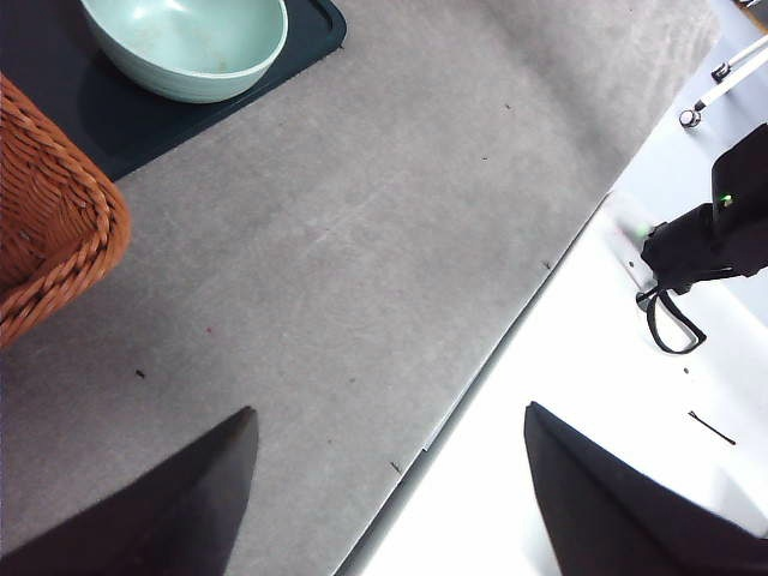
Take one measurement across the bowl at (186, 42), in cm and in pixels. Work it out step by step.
Physical span ≈ 10.0 cm
Edges: (105, 52), (280, 52)
Span in the image = 280 − 105 = 175 px
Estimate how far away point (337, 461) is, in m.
0.325
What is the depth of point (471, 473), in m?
0.360
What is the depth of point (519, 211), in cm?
46.9
